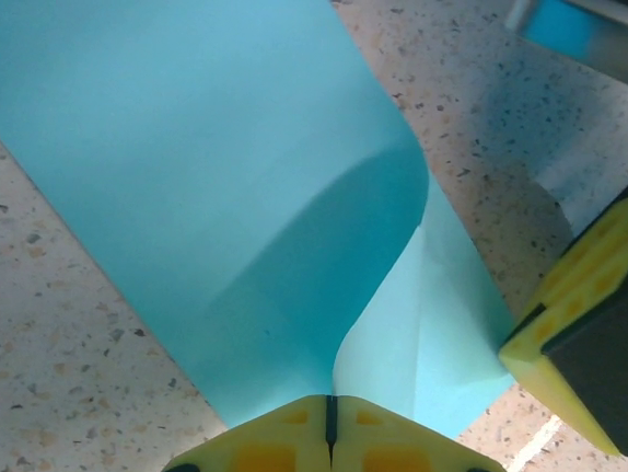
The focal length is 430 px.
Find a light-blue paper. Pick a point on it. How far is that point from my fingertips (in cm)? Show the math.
Where the fingertips would meet: pixel (332, 418), depth: about 9.3 cm
Light-blue paper: pixel (221, 148), depth: about 12.0 cm
Forward = object depth - fingertip depth = 12.0 - 9.3 = 2.7 cm
Right of the fingertips: about -3.1 cm
Down from the fingertips: about -6.6 cm
Distance = sqrt(forward^2 + right^2 + down^2) = sqrt(2.7^2 + (-3.1)^2 + (-6.6)^2) = 7.8 cm
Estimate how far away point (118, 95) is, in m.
0.112
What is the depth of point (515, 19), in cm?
8.8
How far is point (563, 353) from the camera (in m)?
0.104
